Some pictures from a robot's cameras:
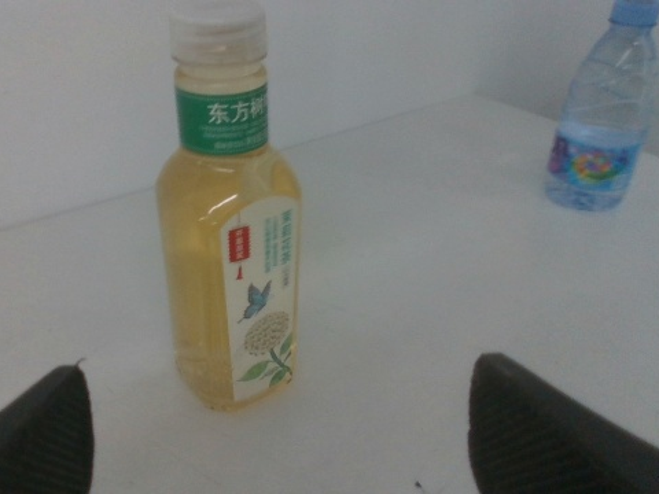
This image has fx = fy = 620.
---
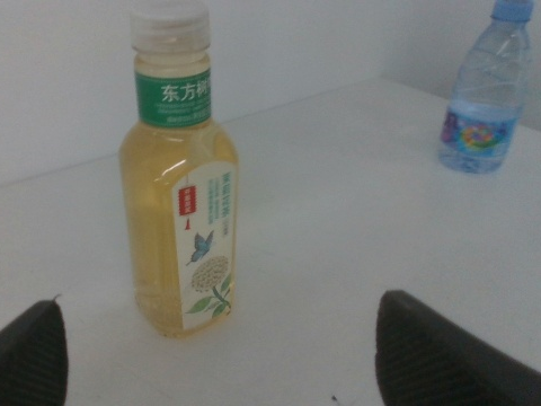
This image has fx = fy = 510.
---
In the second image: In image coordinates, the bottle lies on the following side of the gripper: left.
